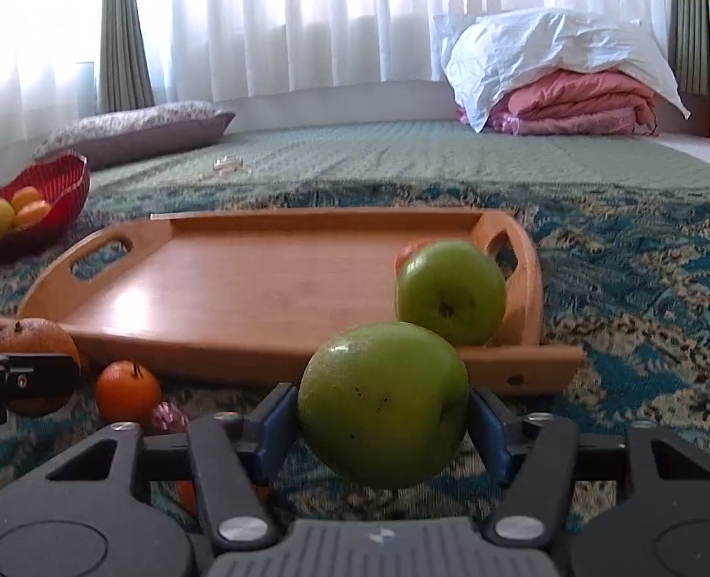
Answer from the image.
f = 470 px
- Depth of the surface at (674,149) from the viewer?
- ~0.978 m
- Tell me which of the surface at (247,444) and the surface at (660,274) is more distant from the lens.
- The surface at (660,274)
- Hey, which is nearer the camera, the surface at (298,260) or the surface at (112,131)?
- The surface at (298,260)
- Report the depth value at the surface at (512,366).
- ~0.207 m
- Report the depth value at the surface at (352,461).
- ~0.122 m
